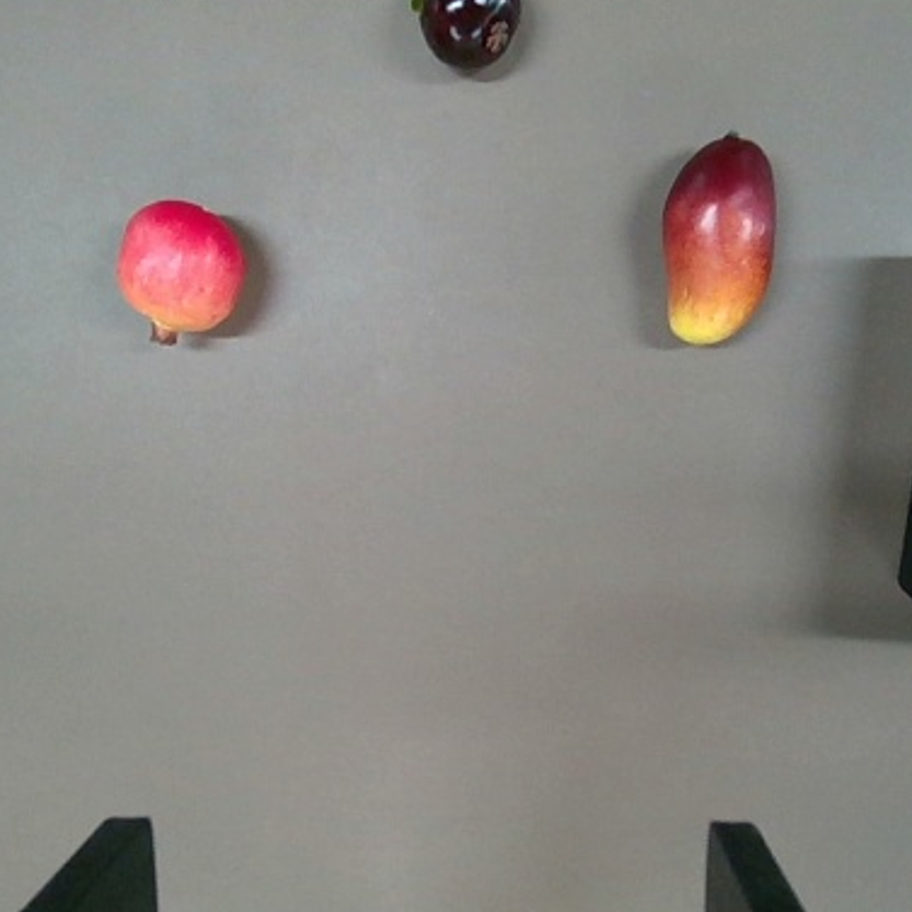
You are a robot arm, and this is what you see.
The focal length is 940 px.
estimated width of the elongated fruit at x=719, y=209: 6.3 cm
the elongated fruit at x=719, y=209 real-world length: 11.9 cm
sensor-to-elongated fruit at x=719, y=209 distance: 54.3 cm
